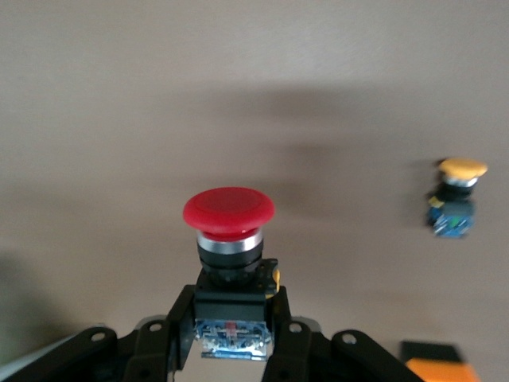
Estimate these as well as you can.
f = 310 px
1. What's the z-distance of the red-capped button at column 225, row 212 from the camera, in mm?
129 millimeters.
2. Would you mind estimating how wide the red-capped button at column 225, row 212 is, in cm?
3.8 centimeters.
